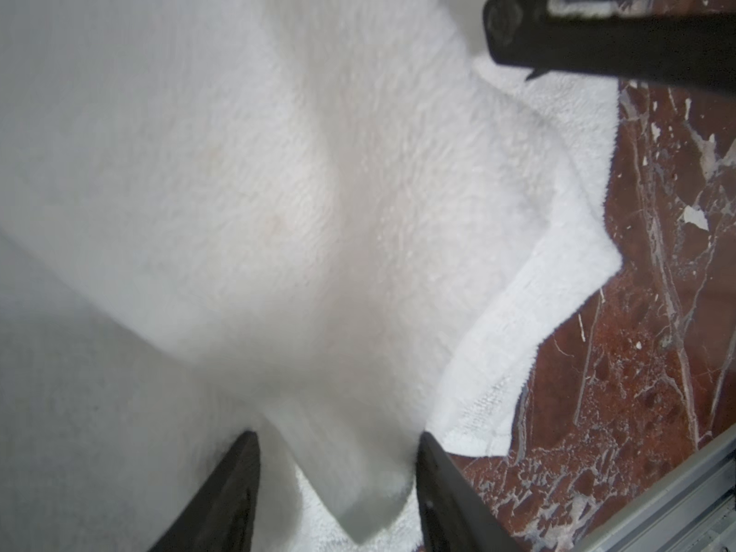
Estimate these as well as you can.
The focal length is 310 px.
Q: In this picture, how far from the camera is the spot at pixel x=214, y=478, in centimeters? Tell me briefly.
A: About 7.2 centimetres.
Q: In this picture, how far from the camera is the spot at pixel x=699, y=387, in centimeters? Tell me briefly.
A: About 22.7 centimetres.
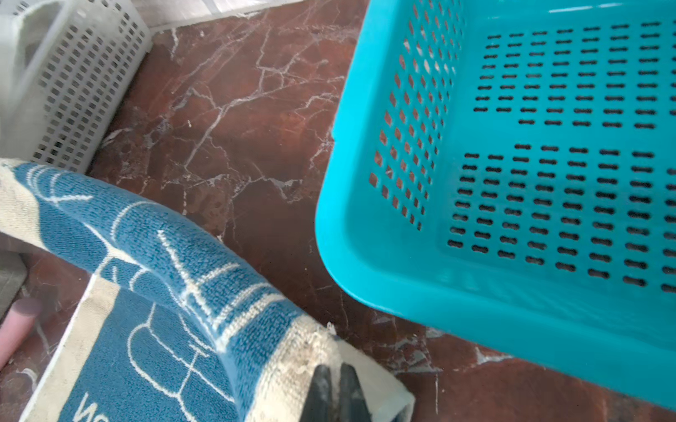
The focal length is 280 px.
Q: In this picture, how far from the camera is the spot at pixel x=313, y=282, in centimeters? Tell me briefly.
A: About 22.5 centimetres.
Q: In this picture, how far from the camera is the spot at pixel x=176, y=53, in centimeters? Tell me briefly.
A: About 40.3 centimetres.
